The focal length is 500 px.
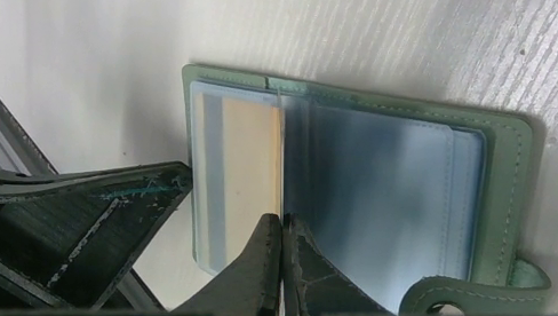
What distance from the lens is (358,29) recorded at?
0.166 metres

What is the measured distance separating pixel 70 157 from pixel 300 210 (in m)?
0.234

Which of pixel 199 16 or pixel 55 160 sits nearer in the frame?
pixel 199 16

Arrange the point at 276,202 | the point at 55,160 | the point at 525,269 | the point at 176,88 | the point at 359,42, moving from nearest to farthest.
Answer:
the point at 525,269, the point at 359,42, the point at 276,202, the point at 176,88, the point at 55,160

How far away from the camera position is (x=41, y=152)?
412mm

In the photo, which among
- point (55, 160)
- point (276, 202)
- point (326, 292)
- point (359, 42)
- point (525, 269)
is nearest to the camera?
point (326, 292)

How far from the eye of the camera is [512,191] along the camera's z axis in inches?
5.45

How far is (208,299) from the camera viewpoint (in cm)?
8.3

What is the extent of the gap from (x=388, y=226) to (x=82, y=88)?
9.37 inches

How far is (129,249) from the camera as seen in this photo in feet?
0.747

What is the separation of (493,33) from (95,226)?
177 mm

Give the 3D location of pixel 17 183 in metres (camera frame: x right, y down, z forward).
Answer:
(-0.116, 0.012, 0.221)

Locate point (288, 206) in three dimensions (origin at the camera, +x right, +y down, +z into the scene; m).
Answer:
(0.004, 0.020, 0.200)

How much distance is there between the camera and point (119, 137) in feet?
0.990

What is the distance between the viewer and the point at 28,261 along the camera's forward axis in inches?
8.42

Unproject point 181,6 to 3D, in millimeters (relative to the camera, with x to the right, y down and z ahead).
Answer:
(-45, -71, 232)

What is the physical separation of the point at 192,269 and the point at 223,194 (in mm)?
63

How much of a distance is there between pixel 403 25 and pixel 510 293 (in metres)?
0.085

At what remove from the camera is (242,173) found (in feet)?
0.718

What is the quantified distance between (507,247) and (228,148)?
12.5 cm

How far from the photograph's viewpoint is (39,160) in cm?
41.4

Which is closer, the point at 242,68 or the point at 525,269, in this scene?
the point at 525,269

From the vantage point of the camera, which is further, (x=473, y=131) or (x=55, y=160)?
(x=55, y=160)
